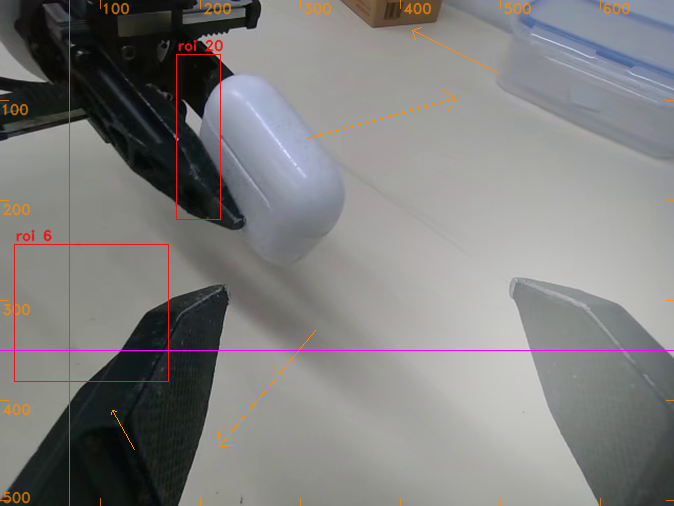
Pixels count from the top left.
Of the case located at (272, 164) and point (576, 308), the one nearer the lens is point (576, 308).
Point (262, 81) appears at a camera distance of 0.127 meters.
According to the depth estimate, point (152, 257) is 0.262 meters from the camera.
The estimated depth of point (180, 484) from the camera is 0.070 meters.
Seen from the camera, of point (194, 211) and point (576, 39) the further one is point (576, 39).
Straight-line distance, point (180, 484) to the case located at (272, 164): 0.080 meters.
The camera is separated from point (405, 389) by 0.225 meters.
